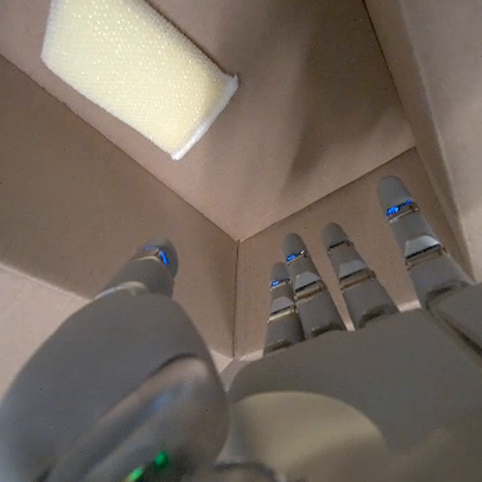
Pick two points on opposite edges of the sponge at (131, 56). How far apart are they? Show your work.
True size ~ 7.7 cm
Edge pixels: (95, 104), (163, 16)
Size in the image = sqrt((163 - 95)**2 + (104 - 16)**2) = 111 px
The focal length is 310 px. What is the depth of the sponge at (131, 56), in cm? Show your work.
Depth = focal length * true size / size in the image = 310 * 7.7 / 111 = 21.5 cm
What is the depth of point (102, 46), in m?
0.20
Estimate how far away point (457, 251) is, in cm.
20.0
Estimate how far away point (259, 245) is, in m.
0.34
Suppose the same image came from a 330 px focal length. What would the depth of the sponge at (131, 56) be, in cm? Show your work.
Depth = focal length * true size / size in the image = 330 * 7.7 / 111 = 22.9 cm
